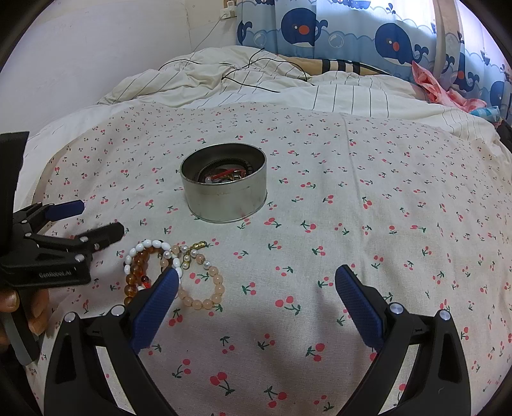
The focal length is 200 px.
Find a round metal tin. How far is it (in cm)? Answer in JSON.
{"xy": [224, 189], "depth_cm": 17.3}
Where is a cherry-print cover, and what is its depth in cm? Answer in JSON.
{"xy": [352, 224], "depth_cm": 17.0}
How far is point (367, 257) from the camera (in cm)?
14.4
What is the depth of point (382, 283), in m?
0.124
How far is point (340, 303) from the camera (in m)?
0.123
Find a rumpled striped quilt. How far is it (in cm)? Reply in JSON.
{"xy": [256, 86], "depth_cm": 54.0}
